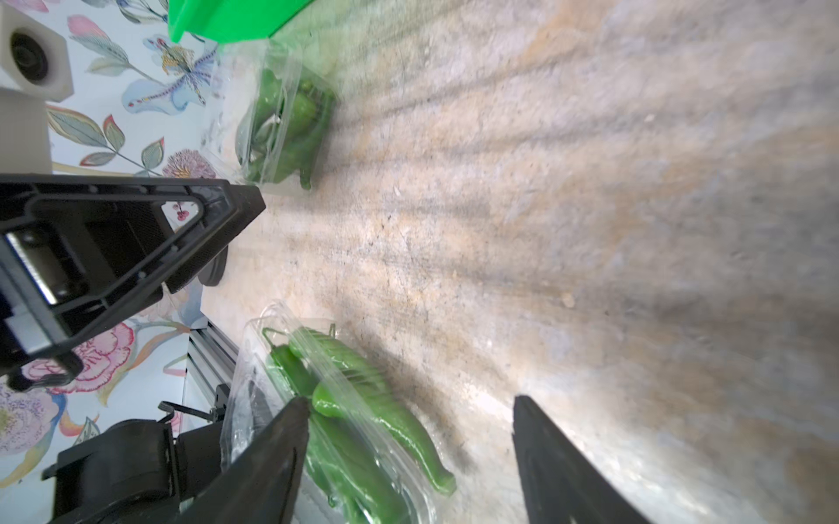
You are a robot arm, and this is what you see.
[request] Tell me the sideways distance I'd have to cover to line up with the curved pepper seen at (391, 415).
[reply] left 11 mm
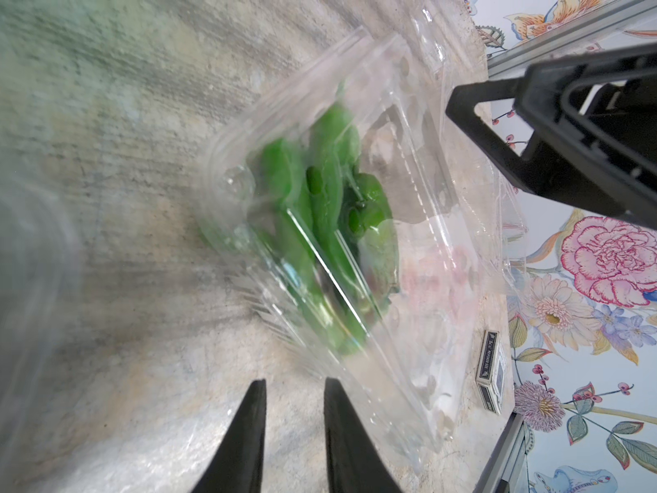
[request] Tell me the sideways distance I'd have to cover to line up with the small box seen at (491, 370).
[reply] right 275 mm
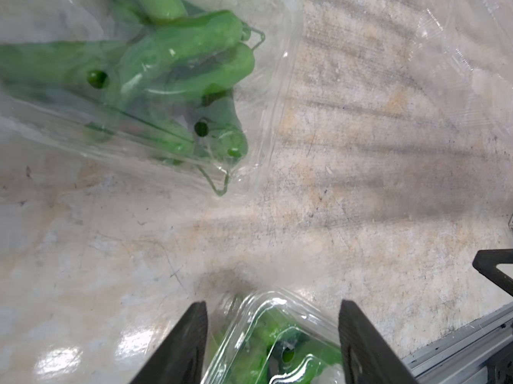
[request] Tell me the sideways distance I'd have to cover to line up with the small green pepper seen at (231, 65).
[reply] left 28 mm
